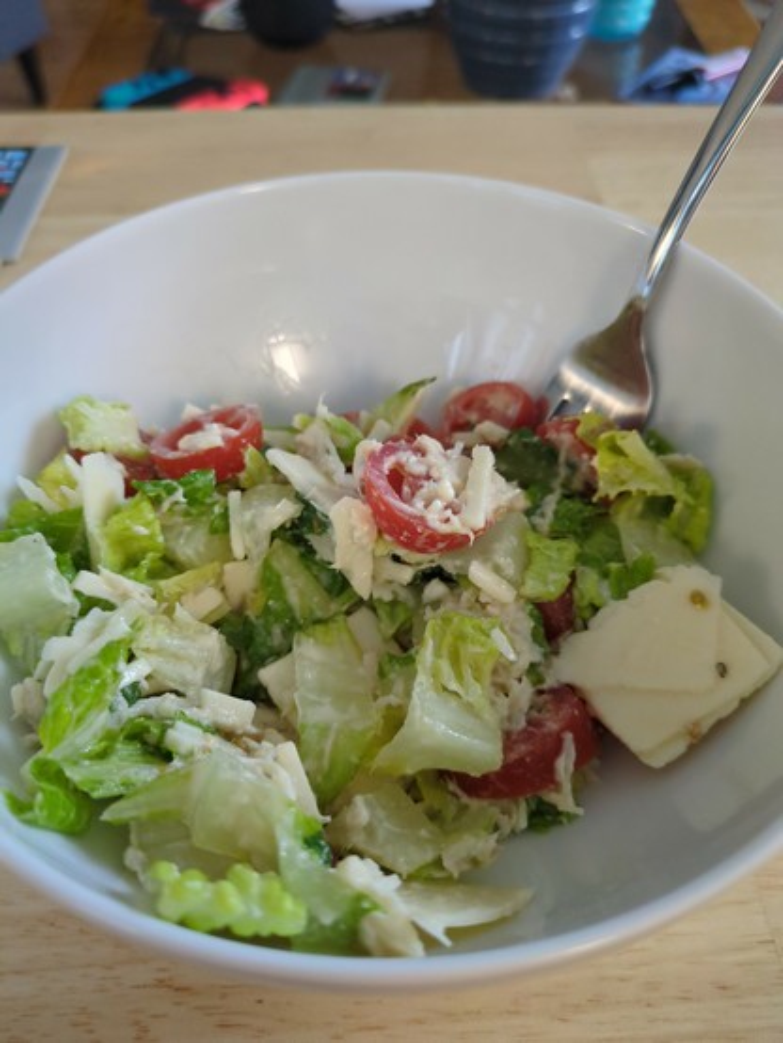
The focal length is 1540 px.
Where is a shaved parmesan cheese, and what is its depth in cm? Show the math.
Position in the image: (354, 543)
Endpoints: (349, 497), (366, 599)
Apparent size = √((366 − 349)² + (599 − 497)²) = 103 px
Physical size ≈ 2.4 cm
Depth = focal length × physical size ÷ apparent size = 1540 × 2.4 ÷ 103 = 35.9 cm
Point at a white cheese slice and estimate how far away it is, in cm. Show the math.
Position in the image: (650, 637)
Endpoints: (559, 680), (719, 603)
Apparent size = √((719 − 559)² + (680 − 603)²) = 178 px
Physical size ≈ 4.0 cm
Depth = focal length × physical size ÷ apparent size = 1540 × 4.0 ÷ 178 = 34.6 cm
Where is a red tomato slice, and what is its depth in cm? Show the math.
Position in the image: (539, 748)
Endpoints: (479, 797), (586, 706)
Apparent size = √((586 − 479)² + (797 − 706)²) = 140 px
Physical size ≈ 3.1 cm
Depth = focal length × physical size ÷ apparent size = 1540 × 3.1 ÷ 140 = 34.1 cm
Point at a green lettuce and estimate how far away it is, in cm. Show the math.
Position in the image: (332, 705)
Endpoints: (328, 804), (330, 620)
Apparent size = √((330 − 328)² + (804 − 620)²) = 184 px
Physical size ≈ 4.1 cm
Depth = focal length × physical size ÷ apparent size = 1540 × 4.1 ÷ 184 = 34.3 cm
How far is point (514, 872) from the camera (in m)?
0.322
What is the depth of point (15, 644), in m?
0.339
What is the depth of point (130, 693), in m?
0.332
